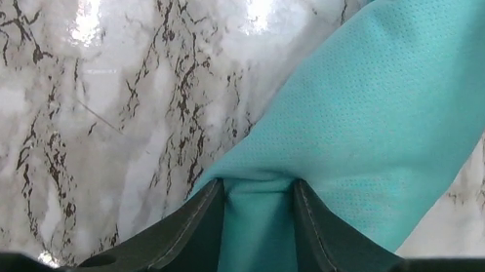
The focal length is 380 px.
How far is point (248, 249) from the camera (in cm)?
14.0
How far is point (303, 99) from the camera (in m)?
0.132
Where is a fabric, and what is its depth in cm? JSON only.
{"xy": [379, 119], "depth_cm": 12.6}
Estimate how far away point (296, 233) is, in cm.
13.3
